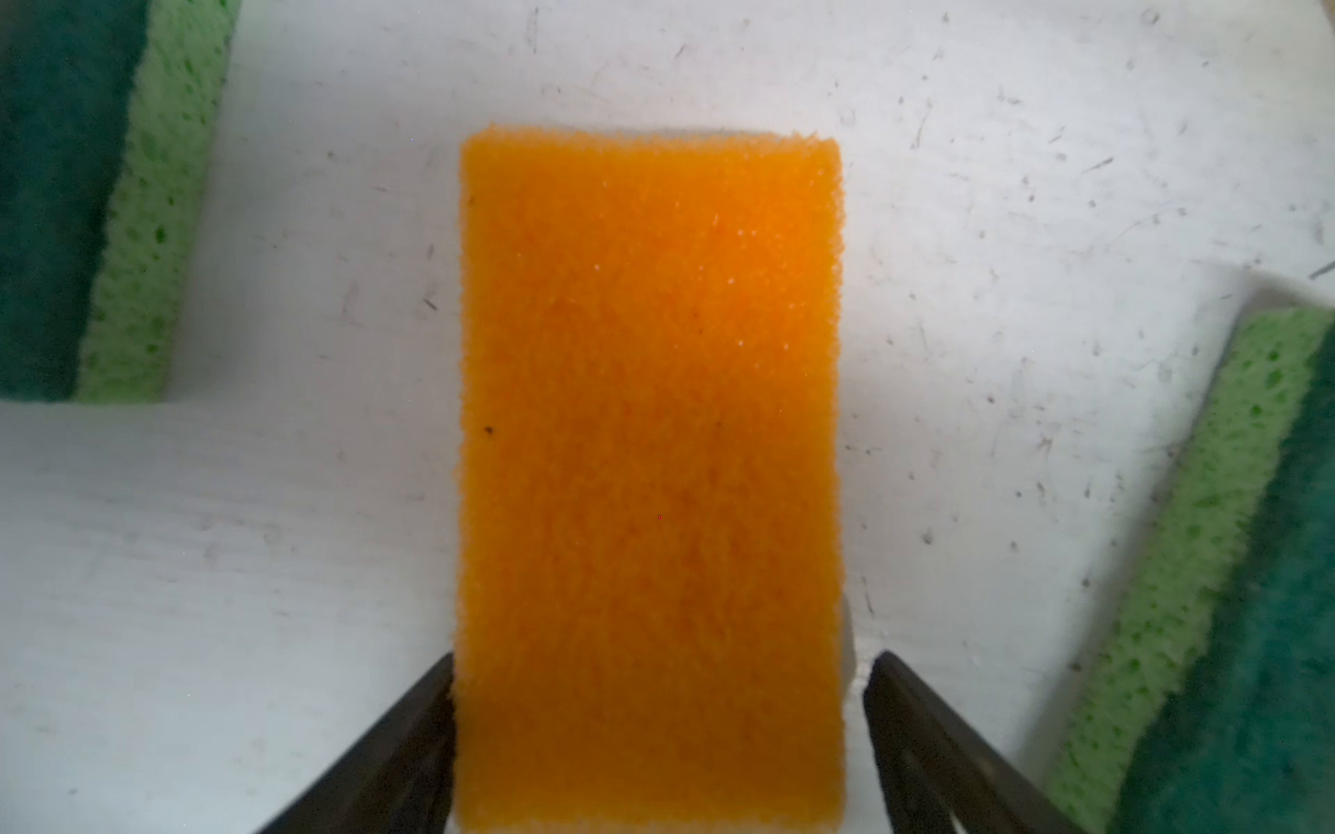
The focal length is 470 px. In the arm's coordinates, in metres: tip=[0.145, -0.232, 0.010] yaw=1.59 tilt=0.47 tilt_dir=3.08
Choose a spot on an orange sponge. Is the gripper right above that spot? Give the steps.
Orange sponge: pixel (651, 432)
Going straight down, the gripper lands at: (661, 677)
Error right in the picture ≈ -0.002 m
Error up in the picture ≈ 0.047 m
Picture right, in the arm's axes = (cos(yaw), sin(yaw)) = (cos(1.59), sin(1.59)) = (-0.019, 1.000)
Picture up, in the arm's axes = (-sin(yaw), cos(yaw)) = (-1.000, -0.019)
Move = error right · picture right + error up · picture up = -0.002 · (-0.019, 1.000) + 0.047 · (-1.000, -0.019) = (-0.047, -0.003) m
New position = tip + move = (0.145, -0.232) + (-0.047, -0.003) = (0.098, -0.235) m
Distance to move = √((-0.047)² + (-0.003)²) = 0.047 m
Lined up (within 0.02 m)? 0.047 ≥ 0.02, so no
